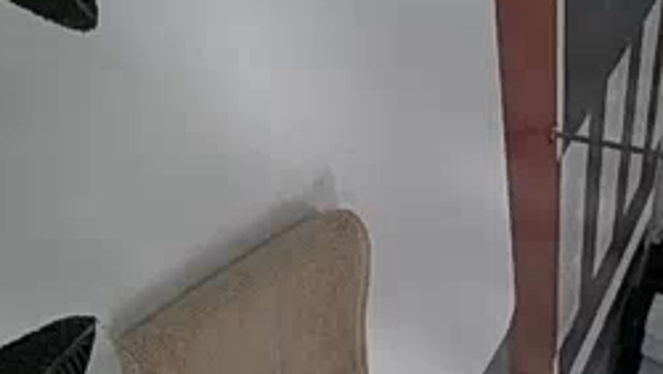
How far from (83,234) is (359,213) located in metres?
0.233

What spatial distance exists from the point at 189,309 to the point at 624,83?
4.893 m

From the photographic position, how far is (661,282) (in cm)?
753.3

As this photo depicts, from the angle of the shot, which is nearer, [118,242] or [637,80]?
[118,242]

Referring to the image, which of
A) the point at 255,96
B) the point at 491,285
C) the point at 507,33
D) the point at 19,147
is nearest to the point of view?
the point at 19,147

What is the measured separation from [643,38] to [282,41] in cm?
511.1

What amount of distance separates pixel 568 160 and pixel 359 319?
3.693 meters

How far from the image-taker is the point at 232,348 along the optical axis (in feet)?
1.142

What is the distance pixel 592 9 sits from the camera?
346.0 cm

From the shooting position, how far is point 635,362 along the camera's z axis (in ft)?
24.750

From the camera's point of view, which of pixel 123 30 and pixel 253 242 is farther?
pixel 253 242

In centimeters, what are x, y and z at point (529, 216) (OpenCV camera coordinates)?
(118.2, 17.3, 345.8)

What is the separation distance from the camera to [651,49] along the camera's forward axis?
4934 millimetres

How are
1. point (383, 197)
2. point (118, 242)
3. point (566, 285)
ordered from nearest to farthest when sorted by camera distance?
point (118, 242) → point (383, 197) → point (566, 285)

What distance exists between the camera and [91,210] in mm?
269

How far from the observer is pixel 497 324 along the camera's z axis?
0.810 m

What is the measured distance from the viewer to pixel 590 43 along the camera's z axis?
358.5cm

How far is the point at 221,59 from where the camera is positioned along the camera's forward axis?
309 mm

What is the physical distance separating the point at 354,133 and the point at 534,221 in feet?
11.144

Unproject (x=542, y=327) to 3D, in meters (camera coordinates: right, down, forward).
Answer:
(1.568, 1.046, 4.312)

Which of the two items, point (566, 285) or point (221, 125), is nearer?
point (221, 125)

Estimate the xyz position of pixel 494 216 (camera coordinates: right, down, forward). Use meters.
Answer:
(0.196, 0.035, 0.696)

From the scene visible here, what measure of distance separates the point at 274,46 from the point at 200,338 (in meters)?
0.173
